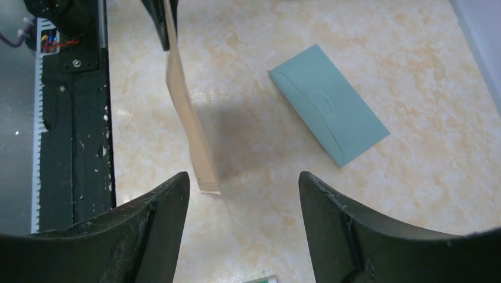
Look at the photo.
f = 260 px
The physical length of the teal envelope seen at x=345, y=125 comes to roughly 21.9 centimeters.
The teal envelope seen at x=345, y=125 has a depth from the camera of 45.8 centimeters.
